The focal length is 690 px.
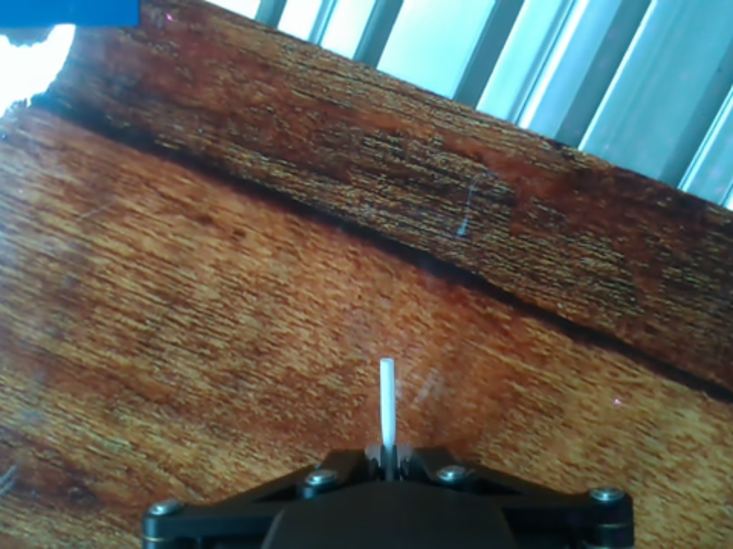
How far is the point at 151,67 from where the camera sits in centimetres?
26.8

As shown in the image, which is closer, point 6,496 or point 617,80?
point 617,80

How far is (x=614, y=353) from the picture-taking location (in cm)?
25.8

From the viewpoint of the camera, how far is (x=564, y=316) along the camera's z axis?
0.848 ft

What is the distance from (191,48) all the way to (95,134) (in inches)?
2.07

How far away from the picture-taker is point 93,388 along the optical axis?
0.986 ft

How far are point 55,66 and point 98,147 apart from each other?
0.112 feet

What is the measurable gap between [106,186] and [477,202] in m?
0.147

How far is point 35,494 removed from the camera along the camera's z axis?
0.317m

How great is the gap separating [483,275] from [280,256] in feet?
0.263

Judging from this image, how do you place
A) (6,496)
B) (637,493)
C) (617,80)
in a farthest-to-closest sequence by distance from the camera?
1. (6,496)
2. (637,493)
3. (617,80)

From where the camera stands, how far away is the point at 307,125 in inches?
10.29

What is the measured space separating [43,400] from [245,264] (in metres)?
0.111

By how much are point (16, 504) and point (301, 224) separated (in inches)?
7.36

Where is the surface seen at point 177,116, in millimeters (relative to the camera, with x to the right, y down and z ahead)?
(-72, -61, 270)

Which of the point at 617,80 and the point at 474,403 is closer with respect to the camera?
the point at 617,80

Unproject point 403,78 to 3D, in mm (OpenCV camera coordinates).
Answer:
(14, -72, 252)

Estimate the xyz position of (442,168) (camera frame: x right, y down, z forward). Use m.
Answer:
(0.028, -0.040, 0.255)

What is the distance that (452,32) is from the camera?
246 mm

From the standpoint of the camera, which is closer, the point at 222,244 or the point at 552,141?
the point at 552,141

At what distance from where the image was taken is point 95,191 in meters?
0.282

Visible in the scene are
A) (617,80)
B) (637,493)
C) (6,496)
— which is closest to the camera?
(617,80)

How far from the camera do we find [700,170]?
240mm
